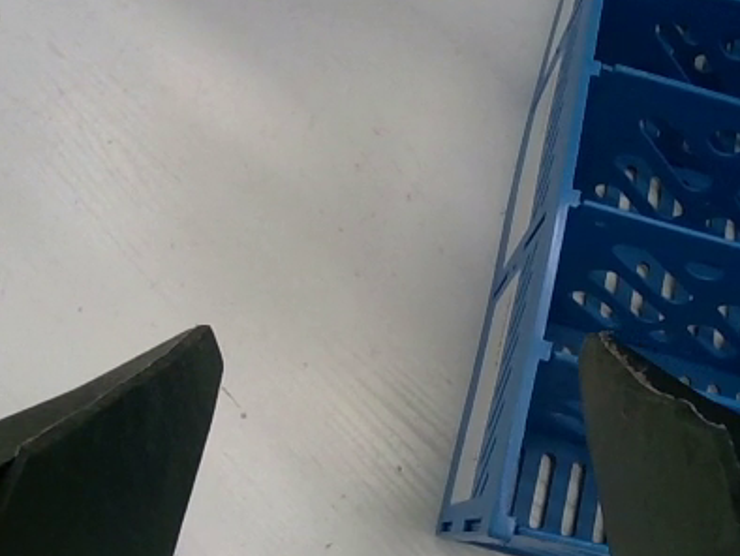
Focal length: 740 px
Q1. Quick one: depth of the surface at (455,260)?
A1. 0.359 m

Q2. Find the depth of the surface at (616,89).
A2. 0.257 m

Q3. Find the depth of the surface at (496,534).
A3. 0.198 m

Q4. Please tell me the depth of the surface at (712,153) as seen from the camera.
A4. 0.274 m

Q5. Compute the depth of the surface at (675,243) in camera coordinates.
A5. 0.239 m

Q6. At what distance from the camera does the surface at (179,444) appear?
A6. 0.130 m

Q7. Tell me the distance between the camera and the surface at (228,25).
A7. 0.399 m

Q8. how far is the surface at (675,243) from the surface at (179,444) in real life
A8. 0.178 m

